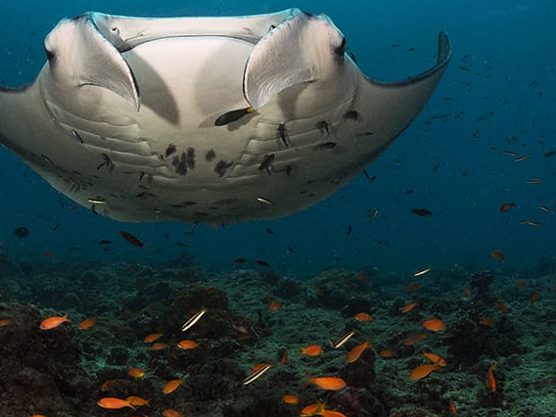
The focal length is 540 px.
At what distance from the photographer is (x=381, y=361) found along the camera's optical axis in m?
7.50

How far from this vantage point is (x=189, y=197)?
186 inches

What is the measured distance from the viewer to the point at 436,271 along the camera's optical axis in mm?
20759

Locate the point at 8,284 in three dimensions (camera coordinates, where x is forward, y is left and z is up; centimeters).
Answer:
(1369, 712, -201)

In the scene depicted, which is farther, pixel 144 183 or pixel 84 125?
pixel 144 183

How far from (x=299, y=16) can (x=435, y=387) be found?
5.06 m

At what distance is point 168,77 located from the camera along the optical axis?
326 cm

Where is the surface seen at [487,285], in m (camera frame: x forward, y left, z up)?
(12.65, -4.38, -1.56)

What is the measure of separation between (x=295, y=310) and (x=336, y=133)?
6.67 meters

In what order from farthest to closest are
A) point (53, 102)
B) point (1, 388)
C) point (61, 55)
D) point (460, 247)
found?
point (460, 247)
point (1, 388)
point (53, 102)
point (61, 55)

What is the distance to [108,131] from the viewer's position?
3.67m

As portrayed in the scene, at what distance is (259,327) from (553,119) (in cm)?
8557

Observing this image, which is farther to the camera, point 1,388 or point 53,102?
point 1,388

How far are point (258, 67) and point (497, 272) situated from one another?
21630 mm

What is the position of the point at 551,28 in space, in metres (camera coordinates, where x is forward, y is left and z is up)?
(44.60, -21.12, 14.30)

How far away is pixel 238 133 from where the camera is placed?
384 centimetres

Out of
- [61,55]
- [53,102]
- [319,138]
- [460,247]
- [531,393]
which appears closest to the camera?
[61,55]

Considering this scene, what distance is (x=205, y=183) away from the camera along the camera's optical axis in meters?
4.40

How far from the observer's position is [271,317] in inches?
391

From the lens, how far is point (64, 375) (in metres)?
5.88

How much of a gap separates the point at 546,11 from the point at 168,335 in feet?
140

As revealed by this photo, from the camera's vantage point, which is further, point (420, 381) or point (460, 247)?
point (460, 247)

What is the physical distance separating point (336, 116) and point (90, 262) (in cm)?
1666
